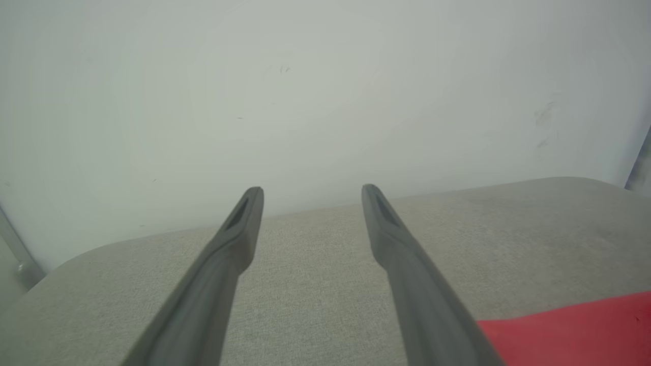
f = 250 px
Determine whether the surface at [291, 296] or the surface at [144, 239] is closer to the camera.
The surface at [291, 296].

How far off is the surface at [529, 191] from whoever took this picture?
49.0 cm.

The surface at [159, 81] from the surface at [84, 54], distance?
13.9 cm.

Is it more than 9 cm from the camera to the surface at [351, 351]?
Yes.

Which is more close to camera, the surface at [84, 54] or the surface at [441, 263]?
The surface at [441, 263].

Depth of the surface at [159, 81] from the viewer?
49.2 cm.

